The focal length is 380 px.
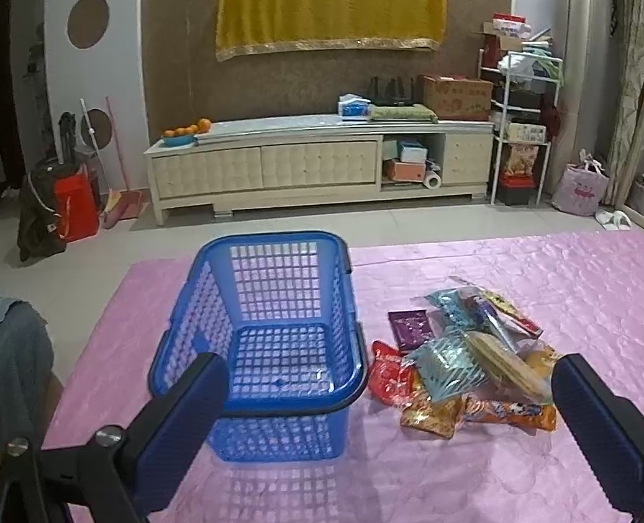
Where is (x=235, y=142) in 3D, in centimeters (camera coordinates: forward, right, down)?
(162.9, -40.4, -52.6)

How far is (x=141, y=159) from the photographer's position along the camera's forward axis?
196.1 cm

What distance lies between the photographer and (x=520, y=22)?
60.95 inches

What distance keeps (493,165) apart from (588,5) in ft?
3.486

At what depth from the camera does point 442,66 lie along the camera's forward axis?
5.915ft

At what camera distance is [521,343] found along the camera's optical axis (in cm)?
40.0

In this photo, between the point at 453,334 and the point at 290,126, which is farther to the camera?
the point at 290,126

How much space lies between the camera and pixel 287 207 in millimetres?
1876

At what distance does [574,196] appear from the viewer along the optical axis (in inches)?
65.41

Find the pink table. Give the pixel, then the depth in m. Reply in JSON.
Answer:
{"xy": [444, 509], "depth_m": 0.278}

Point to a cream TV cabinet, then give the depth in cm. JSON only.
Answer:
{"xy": [320, 167], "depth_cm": 173.2}

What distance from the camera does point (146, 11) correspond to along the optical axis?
1.544m

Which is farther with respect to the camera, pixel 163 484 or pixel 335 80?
pixel 335 80

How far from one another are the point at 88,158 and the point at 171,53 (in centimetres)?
71.7

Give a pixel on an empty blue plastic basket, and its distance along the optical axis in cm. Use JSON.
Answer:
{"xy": [264, 353], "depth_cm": 47.1}

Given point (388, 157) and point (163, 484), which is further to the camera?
point (388, 157)

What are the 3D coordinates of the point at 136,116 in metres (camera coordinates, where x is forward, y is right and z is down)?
(1.820, -1.058, -0.765)

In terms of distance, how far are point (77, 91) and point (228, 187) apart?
1.134 m

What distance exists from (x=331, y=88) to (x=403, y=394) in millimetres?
1804

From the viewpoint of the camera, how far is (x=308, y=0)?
1536 mm
